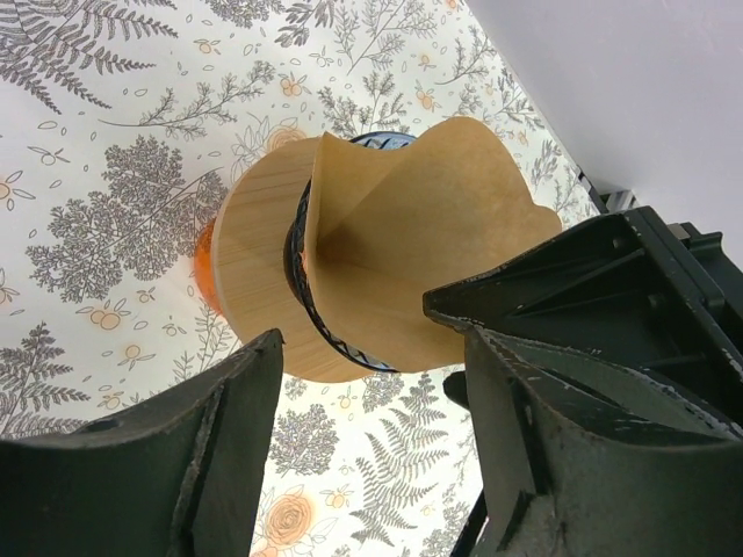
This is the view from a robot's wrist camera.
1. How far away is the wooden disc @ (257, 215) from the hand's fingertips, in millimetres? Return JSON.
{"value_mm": 87}
